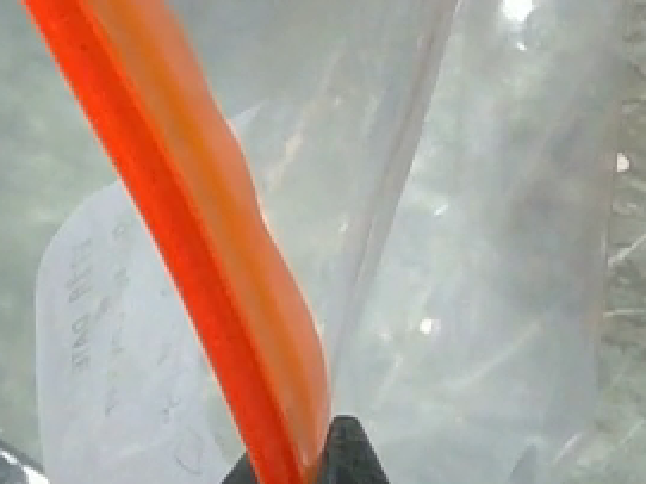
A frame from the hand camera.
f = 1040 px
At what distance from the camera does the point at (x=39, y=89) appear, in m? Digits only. 0.443
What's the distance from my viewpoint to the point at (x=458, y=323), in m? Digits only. 0.395
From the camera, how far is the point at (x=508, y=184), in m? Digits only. 0.393
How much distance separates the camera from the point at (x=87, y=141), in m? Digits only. 0.438
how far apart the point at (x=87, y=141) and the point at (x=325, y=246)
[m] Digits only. 0.112
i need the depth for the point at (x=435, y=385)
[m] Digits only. 0.396
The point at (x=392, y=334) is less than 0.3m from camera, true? no
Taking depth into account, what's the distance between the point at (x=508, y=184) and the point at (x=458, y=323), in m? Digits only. 0.056
